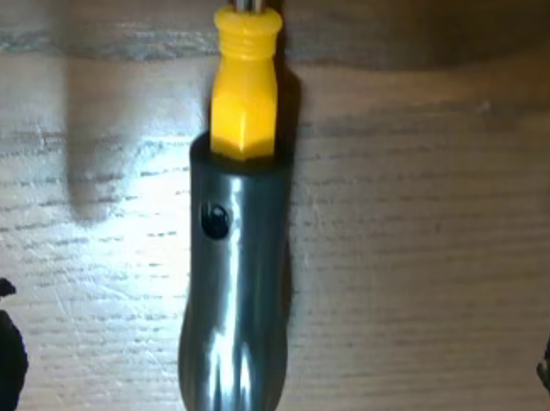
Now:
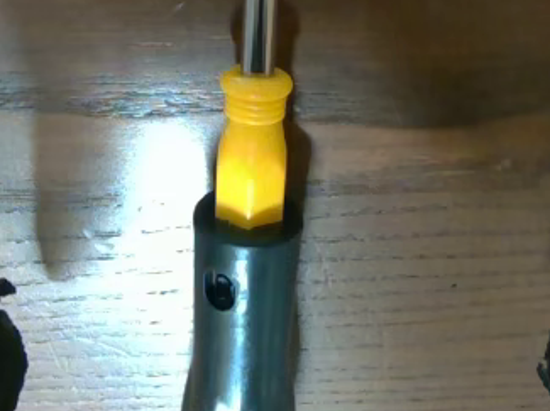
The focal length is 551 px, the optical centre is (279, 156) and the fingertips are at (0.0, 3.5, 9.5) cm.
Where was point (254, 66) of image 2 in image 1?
[246, 4]
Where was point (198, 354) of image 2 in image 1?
[195, 287]
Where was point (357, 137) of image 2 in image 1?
[345, 80]
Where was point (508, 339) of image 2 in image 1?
[490, 281]
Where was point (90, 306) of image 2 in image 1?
[92, 249]
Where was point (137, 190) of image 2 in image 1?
[137, 132]
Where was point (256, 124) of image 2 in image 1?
[248, 58]
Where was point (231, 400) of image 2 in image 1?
[225, 330]
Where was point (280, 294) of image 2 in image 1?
[272, 228]
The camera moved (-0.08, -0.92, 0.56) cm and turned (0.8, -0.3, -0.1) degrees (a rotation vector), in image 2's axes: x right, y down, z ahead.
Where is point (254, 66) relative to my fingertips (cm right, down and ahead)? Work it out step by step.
Match in image 1: (246, 4)
Lens distortion: small
Corrected for the turn = (246, 4) rotated by (-0.8, 0.3, 0.1) degrees = (249, 12)
Disparity in y = 12 - 66 = -54 px
Pixels from centre = 12 - 156 = -144 px
Depth = (focal length * move down - pixels from centre * move ahead) / disparity = (551 * (-0.92) - (-144) * 0.56) / (-54) = (-506.92 - (-80.64)) / (-54) = -426.28 / (-54) = 7.9 cm
Right of the camera = (x - centre x) * depth / focal length = (254 - 279) * 7.9 / 551 = -0.4 cm
Down from the camera = (y - centre y) * depth / focal length = (66 - 156) * 7.9 / 551 = -1.3 cm
From the fingertips = (right, down, depth) - fingertips = (-0.4, -1.3, 7.9) - (0.0, 3.5, 9.5) = (-0.4, -4.8, -1.6) cm
Between the fingers? no
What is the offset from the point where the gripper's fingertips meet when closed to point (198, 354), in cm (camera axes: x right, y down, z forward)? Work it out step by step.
Match in image 1: (195, 287)
Lens distortion: small
Corrected for the turn = (195, 287) rotated by (-0.8, 0.3, 0.1) degrees = (197, 295)
Disparity in y = 295 - 354 = -59 px
Pixels from centre = 295 - 156 = 139 px
Depth = (focal length * move down - pixels from centre * move ahead) / disparity = (551 * (-0.92) - 139 * 0.56) / (-59) = (-506.92 - 77.84) / (-59) = -584.76 / (-59) = 9.9 cm
Right of the camera = (x - centre x) * depth / focal length = (198 - 279) * 9.9 / 551 = -1.5 cm
Down from the camera = (y - centre y) * depth / focal length = (354 - 156) * 9.9 / 551 = 3.6 cm
From the fingertips = (right, down, depth) - fingertips = (-1.5, 3.6, 9.9) - (0.0, 3.5, 9.5) = (-1.5, 0.1, 0.4) cm
Between the fingers? yes
